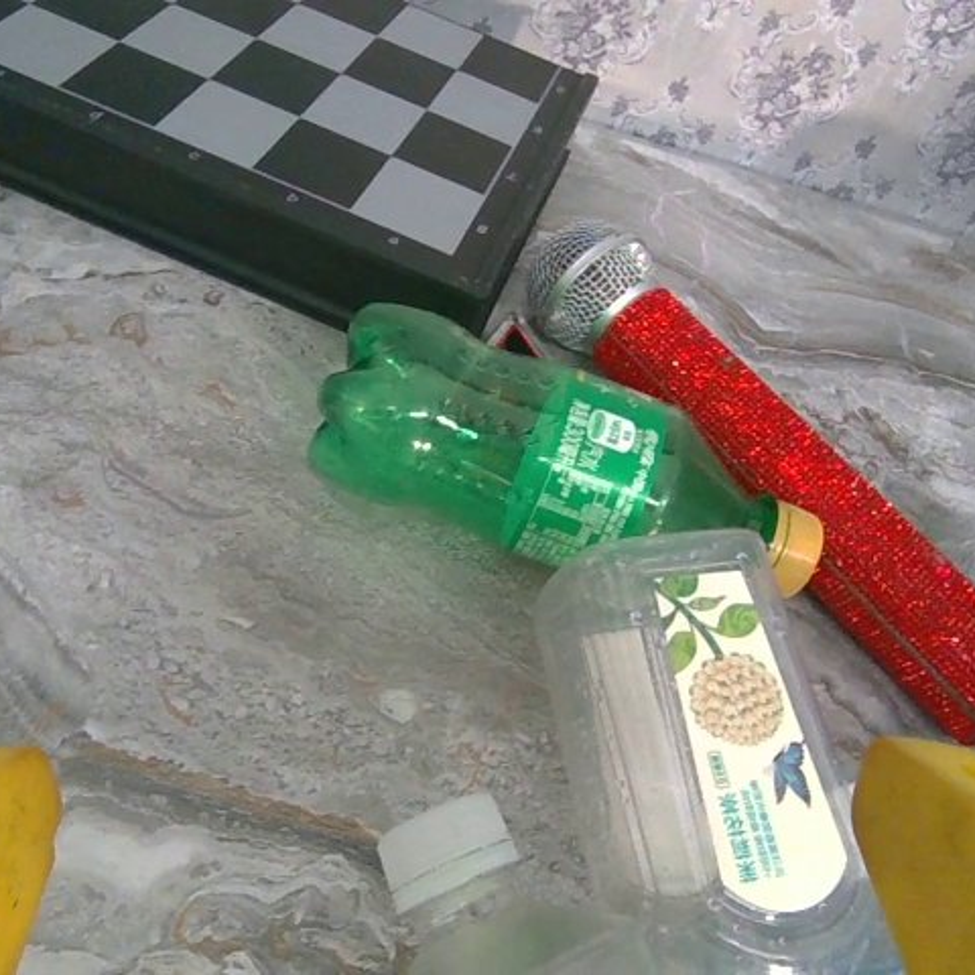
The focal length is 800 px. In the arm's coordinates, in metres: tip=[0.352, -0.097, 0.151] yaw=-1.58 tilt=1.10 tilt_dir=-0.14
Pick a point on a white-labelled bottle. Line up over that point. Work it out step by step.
White-labelled bottle: at (451, 862)
Going straight down, the gripper lands at: (320, 935)
Gap right in the image ≈ 0.023 m
Gap up in the image ≈ 0.010 m
Image right, in the arm's axes = (cos(yaw), sin(yaw)) = (cos(-1.58), sin(-1.58)) = (-0.009, -1.000)
Image up, in the arm's axes = (-sin(yaw), cos(yaw)) = (1.000, -0.009)
Move = gap right · image right + gap up · image up = 0.023 · (-0.009, -1.000) + 0.010 · (1.000, -0.009) = (0.010, -0.023) m
Target = tip + move = (0.352, -0.097) + (0.010, -0.023) = (0.362, -0.120) m
Distance to move = √(0.010² + (-0.023)²) = 0.025 m
Lined up before moving (within 0.02 m)? 0.025 ≥ 0.02, so no
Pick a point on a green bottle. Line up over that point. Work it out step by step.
Green bottle: at (541, 456)
Going straight down, the gripper lands at: (320, 935)
Gap right in the image ≈ 0.045 m
Gap up in the image ≈ 0.114 m
Image right, in the arm's axes = (cos(yaw), sin(yaw)) = (cos(-1.58), sin(-1.58)) = (-0.009, -1.000)
Image up, in the arm's axes = (-sin(yaw), cos(yaw)) = (1.000, -0.009)
Move = gap right · image right + gap up · image up = 0.045 · (-0.009, -1.000) + 0.114 · (1.000, -0.009) = (0.114, -0.046) m
Target = tip + move = (0.352, -0.097) + (0.114, -0.046) = (0.466, -0.143) m
Distance to move = √(0.114² + (-0.046)²) = 0.123 m
Lined up before moving (within 0.02 m)? 0.123 ≥ 0.02, so no
